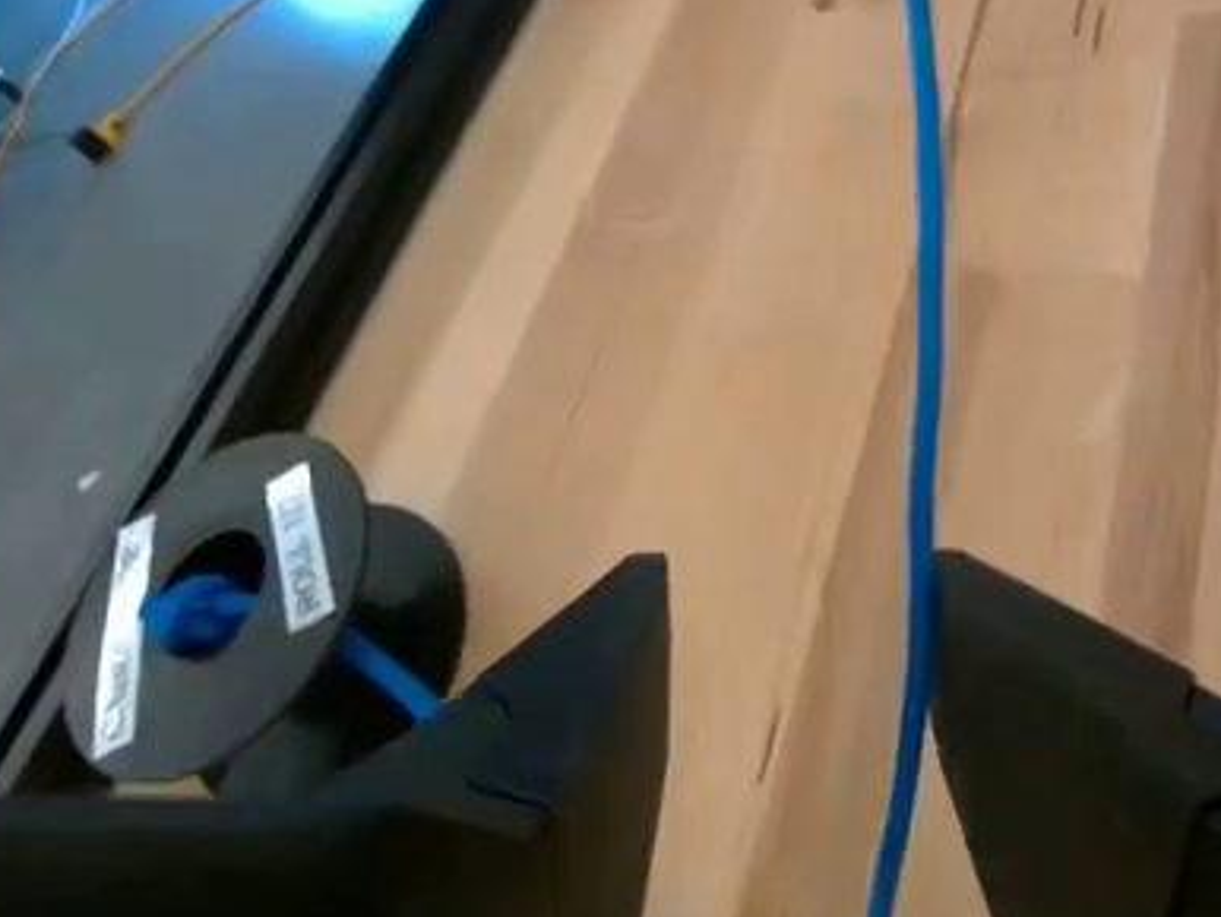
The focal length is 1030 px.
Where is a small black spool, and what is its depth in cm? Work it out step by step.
Location: (260, 719)
Endpoints: (125, 779), (380, 506)
Apparent size = sqrt((380 - 125)^2 + (779 - 506)^2) = 374 px
True size: about 6.1 cm
Distance = focal length * true size / apparent size = 1030 * 6.1 / 374 = 16.8 cm
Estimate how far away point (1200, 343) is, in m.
0.18
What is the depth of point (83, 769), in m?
0.21
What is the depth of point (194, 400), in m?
0.25
